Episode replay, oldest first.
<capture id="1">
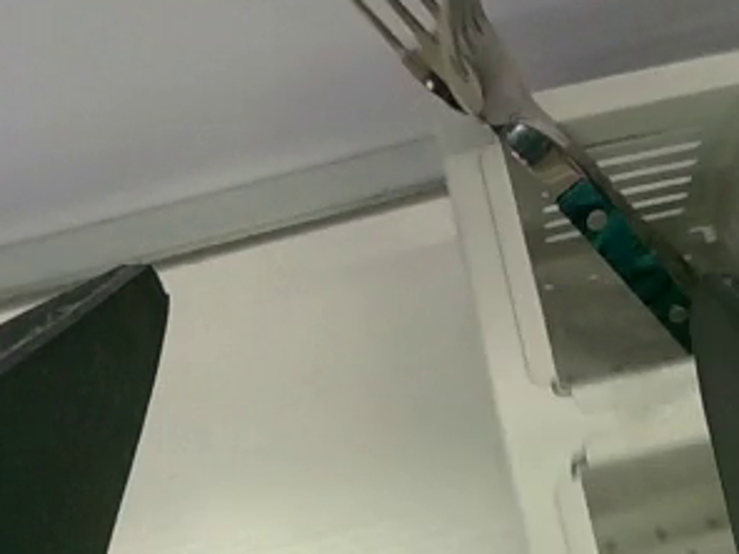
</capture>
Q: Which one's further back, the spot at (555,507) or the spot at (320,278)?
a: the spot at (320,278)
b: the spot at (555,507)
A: a
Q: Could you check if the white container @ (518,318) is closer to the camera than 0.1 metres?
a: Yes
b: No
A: b
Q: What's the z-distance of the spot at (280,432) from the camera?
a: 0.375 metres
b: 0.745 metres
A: a
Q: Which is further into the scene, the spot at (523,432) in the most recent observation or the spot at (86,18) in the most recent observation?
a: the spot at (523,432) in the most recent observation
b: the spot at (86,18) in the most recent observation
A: b
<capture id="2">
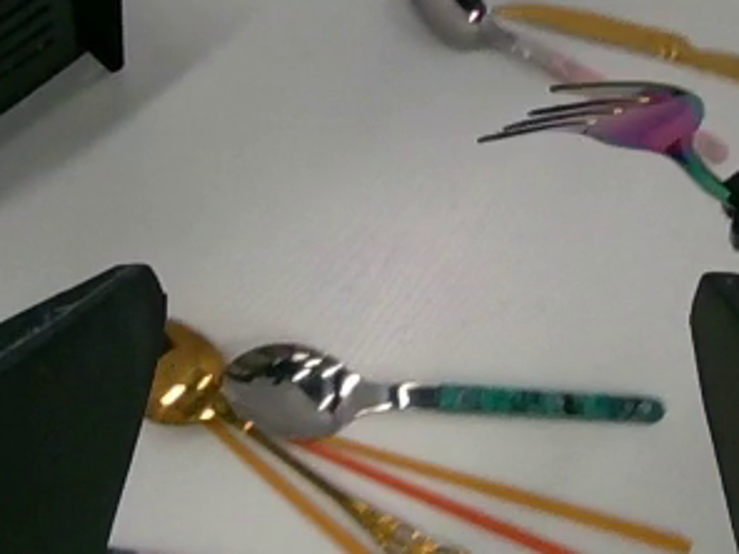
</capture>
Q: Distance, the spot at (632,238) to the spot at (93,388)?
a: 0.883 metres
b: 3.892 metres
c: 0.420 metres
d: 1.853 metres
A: c
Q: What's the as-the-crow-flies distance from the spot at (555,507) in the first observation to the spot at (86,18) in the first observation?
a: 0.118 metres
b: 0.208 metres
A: b
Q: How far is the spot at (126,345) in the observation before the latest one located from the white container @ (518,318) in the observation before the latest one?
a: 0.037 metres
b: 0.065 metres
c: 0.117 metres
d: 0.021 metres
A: c
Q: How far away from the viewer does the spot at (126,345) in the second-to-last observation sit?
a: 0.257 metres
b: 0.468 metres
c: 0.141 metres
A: c
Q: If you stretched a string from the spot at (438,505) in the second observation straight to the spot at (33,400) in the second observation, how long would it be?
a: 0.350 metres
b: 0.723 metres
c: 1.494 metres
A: a
